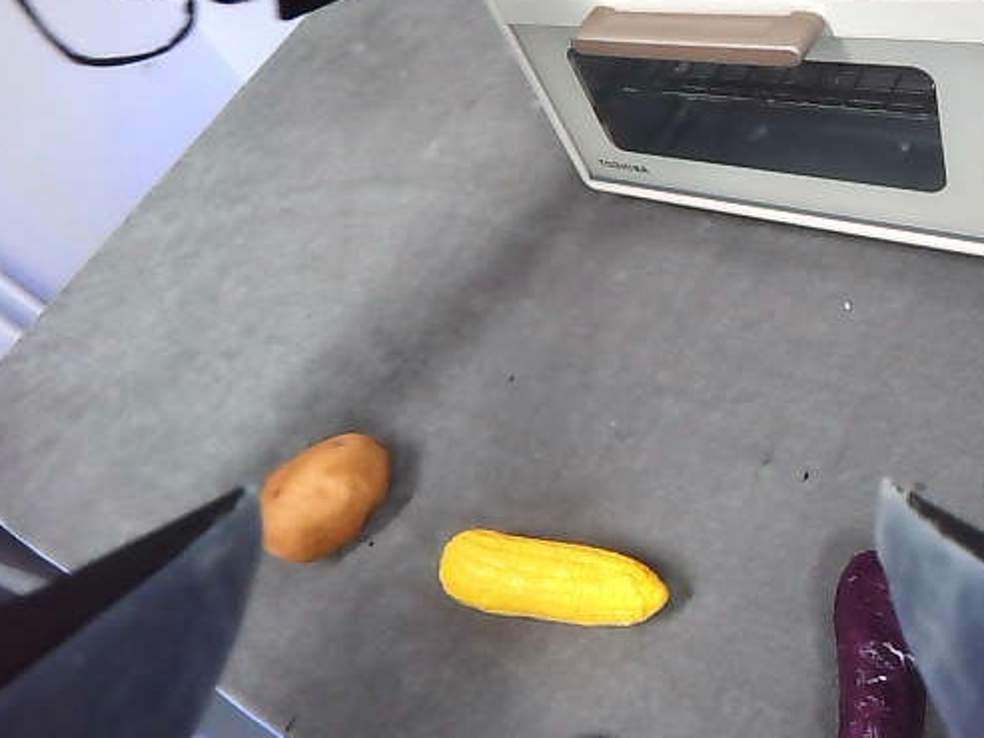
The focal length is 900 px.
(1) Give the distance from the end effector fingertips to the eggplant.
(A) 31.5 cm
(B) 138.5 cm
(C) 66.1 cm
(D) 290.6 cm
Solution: (A) 31.5 cm
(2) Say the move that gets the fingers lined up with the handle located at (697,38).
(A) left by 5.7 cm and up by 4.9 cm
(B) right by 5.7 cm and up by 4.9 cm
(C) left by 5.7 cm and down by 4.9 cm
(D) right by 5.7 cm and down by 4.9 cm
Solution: (B) right by 5.7 cm and up by 4.9 cm
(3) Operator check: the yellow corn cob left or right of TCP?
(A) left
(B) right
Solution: (A) left
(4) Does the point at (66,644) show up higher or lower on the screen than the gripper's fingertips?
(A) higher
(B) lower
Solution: (B) lower
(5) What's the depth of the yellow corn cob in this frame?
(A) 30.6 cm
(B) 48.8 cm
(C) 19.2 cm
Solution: (B) 48.8 cm
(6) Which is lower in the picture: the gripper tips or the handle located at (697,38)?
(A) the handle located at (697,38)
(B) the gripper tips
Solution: (B) the gripper tips
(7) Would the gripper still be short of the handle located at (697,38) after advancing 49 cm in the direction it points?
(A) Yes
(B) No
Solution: (B) No
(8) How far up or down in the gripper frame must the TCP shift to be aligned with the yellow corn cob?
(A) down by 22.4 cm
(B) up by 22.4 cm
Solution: (A) down by 22.4 cm
